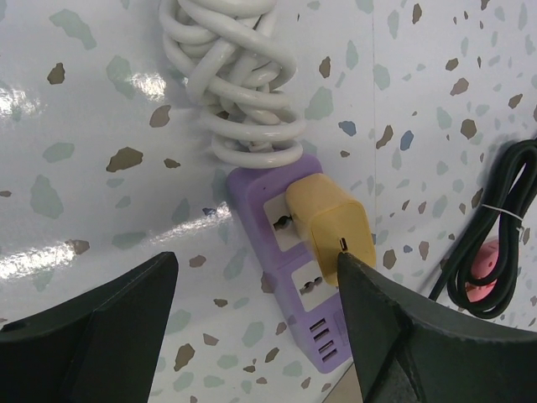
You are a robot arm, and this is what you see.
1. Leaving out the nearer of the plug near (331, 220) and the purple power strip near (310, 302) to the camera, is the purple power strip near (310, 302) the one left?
Yes
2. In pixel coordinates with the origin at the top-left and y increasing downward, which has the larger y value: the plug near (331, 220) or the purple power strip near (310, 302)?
The purple power strip
